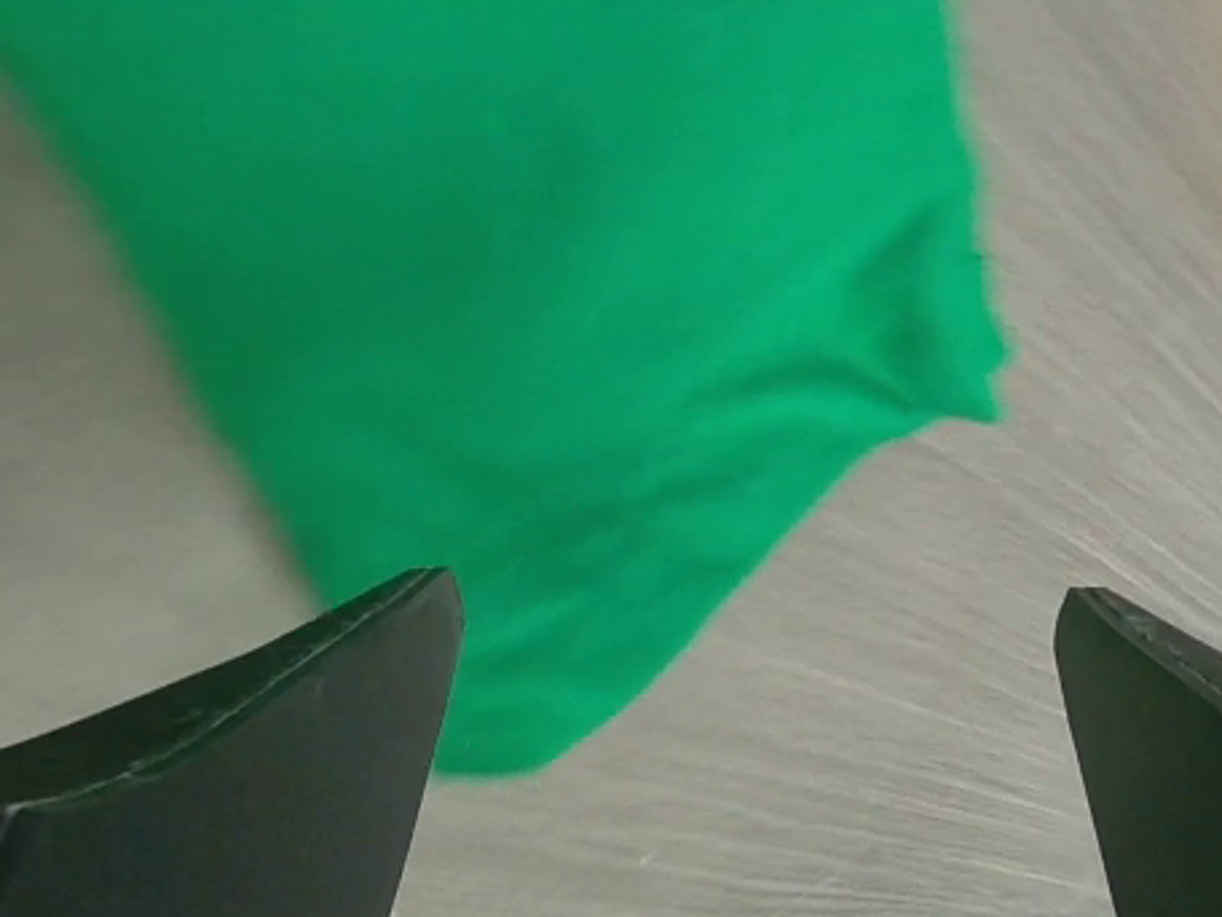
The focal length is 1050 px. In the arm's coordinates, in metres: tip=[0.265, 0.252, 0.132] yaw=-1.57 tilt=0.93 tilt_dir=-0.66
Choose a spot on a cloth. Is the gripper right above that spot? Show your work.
Cloth: pixel (531, 178)
Spot straight below the gripper: (483, 502)
Gap right in the image ≈ 0.007 m
Gap up in the image ≈ 0.064 m
Image right, in the arm's axes = (cos(yaw), sin(yaw)) = (cos(-1.57), sin(-1.57)) = (0.001, -1.000)
Image up, in the arm's axes = (-sin(yaw), cos(yaw)) = (1.000, 0.001)
Move = gap right * image right + gap up * image up = 0.007 * (0.001, -1.000) + 0.064 * (1.000, 0.001) = (0.064, -0.007) m
New position = tip + move = (0.265, 0.252) + (0.064, -0.007) = (0.329, 0.245) m
Distance to move = sqrt(0.064^2 + (-0.007)^2) = 0.064 m
Lined up (within 0.02 m)? 0.064 >= 0.02, so no
